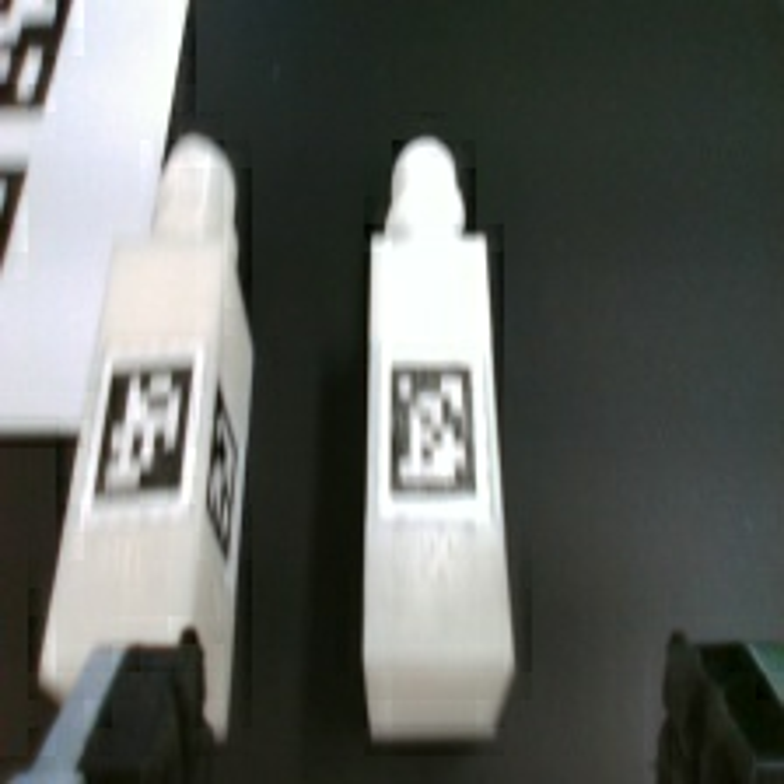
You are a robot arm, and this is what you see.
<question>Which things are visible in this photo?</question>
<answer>Two pale blocks with rounded tips, a white sheet with black markings, a dark surface and the gripper's fingers are visible.</answer>
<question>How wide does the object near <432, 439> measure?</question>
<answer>The span of the object near <432, 439> from edge to edge is 2.8 cm.</answer>
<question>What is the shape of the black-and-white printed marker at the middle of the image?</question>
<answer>Rectangular.</answer>
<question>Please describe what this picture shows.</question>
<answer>The picture shows a gripper's view of two long, pale objects bearing black-and-white coded markers on a dark surface, with part of a white printed sheet at the upper left.</answer>
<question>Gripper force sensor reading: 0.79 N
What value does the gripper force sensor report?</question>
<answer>The gripper force sensor reports 0.79 N.</answer>
